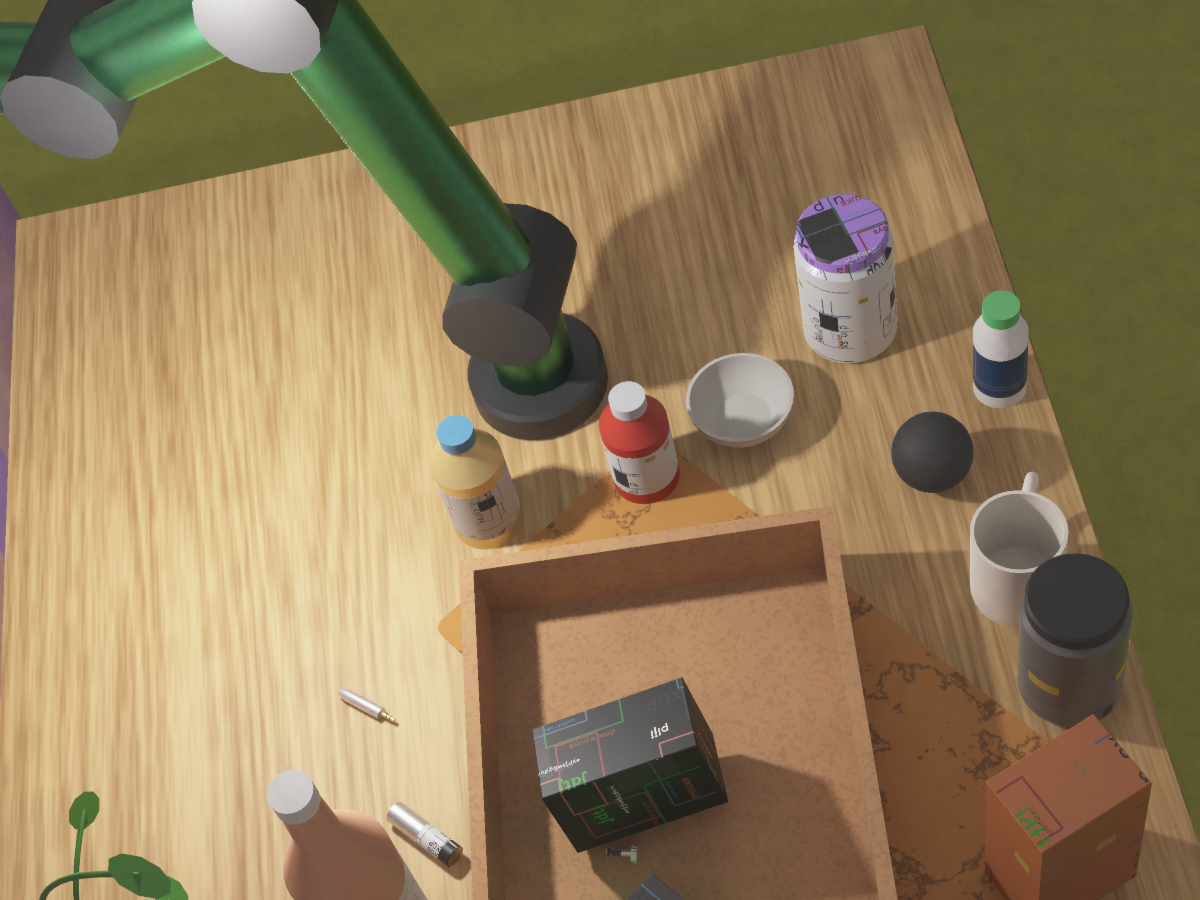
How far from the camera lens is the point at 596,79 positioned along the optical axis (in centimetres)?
291.6

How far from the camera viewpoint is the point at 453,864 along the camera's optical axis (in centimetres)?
154.8

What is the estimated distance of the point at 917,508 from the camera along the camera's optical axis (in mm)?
1663

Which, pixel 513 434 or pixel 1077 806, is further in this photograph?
pixel 513 434

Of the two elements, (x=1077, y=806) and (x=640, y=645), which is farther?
(x=640, y=645)

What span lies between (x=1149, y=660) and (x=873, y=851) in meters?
0.956

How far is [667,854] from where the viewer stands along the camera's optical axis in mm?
1525

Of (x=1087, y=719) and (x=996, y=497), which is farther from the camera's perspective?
(x=996, y=497)

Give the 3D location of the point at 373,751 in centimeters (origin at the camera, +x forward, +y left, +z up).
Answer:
(161.6, 18.2, -24.2)

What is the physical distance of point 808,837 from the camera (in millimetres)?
1515

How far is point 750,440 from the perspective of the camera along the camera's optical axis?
168.6 cm

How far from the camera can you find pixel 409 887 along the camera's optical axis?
1400 millimetres

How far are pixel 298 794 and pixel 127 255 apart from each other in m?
0.844

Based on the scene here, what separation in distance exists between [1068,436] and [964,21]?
722 mm

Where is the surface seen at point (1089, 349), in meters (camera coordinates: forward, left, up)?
(2.525, -0.613, 0.126)

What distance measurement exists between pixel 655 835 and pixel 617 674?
0.143 m

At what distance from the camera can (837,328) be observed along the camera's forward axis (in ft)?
5.605
